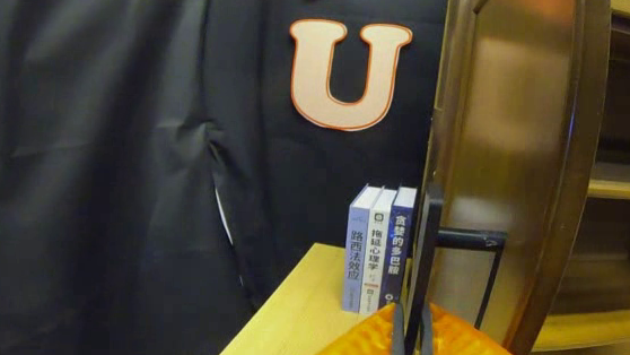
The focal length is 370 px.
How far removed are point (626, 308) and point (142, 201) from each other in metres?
1.108

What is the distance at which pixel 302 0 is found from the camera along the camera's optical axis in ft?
2.932

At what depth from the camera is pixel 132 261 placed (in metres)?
0.865

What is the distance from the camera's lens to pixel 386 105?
0.895m

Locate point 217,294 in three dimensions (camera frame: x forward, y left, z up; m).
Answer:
(1.074, 0.327, -0.419)

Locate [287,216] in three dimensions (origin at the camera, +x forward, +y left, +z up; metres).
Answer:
(1.098, 0.087, -0.135)

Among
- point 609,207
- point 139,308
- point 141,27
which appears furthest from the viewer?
point 139,308

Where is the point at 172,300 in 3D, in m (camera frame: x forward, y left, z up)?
(0.963, 0.441, -0.412)

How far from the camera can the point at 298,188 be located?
3.459 ft

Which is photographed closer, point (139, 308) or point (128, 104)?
point (128, 104)

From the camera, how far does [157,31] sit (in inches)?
31.73

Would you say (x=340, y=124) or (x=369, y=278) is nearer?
(x=369, y=278)

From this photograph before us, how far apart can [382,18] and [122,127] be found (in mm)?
727

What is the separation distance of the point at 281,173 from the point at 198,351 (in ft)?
2.381

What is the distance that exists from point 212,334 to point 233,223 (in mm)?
433

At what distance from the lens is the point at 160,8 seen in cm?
79.1

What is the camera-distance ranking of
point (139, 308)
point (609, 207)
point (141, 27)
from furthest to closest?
1. point (139, 308)
2. point (141, 27)
3. point (609, 207)

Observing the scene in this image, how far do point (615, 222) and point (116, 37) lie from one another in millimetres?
1271

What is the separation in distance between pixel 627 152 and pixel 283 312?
2.610 feet

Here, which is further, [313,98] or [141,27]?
[313,98]

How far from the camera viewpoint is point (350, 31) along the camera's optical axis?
2.864ft

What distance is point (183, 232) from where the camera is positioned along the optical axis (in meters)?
0.983

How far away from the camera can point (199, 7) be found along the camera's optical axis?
0.901 meters
